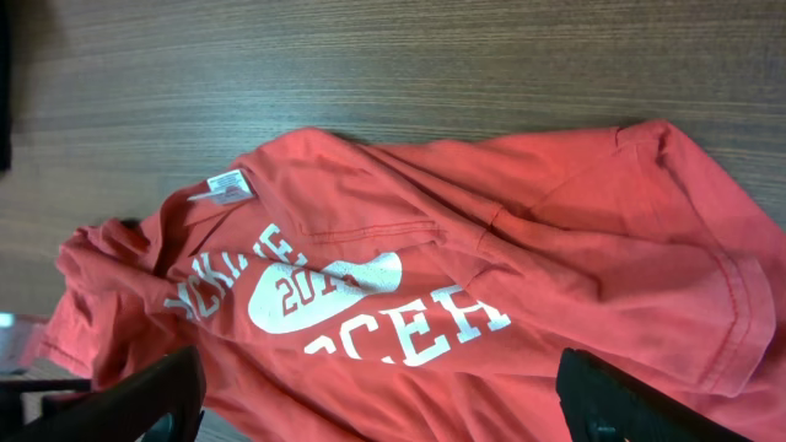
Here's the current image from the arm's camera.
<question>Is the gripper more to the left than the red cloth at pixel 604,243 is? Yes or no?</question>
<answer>Yes</answer>
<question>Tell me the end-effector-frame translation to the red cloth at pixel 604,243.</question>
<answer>13.0 cm right, then 4.2 cm down, then 14.2 cm forward</answer>
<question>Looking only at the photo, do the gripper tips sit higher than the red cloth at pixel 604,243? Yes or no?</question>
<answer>No</answer>
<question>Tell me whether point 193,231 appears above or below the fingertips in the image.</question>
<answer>Above</answer>
